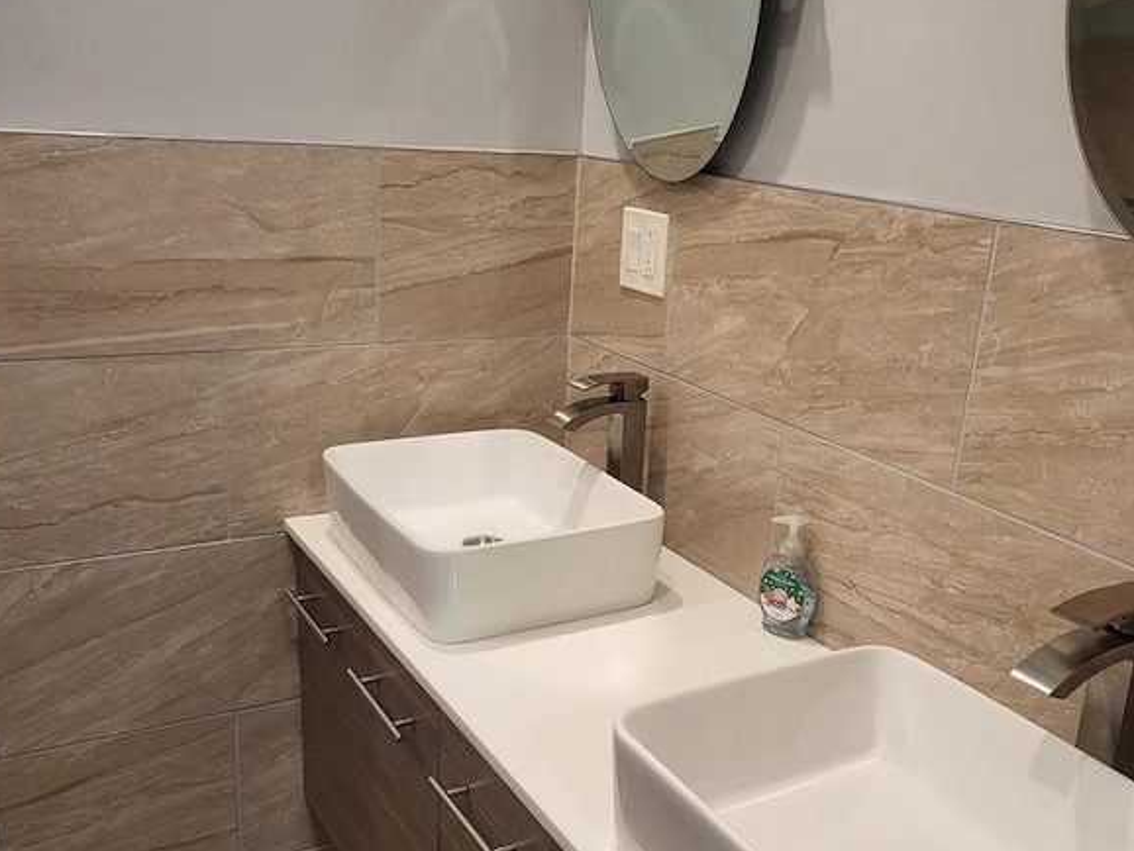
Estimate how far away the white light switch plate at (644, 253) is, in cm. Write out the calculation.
Edges: (646, 209), (641, 295)
True size ≈ 13.6 cm
Size in the image = √((646 - 641)² + (295 - 209)²) = 86 px
Focal length ≈ 1140 px
Depth = focal length · true size / size in the image = 1140 · 13.6 / 86 = 180.3 cm
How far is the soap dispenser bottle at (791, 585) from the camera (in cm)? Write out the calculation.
Edges: (787, 514), (787, 640)
True size ≈ 16.8 cm
Size in the image = 640 - 514 = 126 px
Depth = focal length · true size / size in the image = 1140 · 16.8 / 126 = 152.0 cm
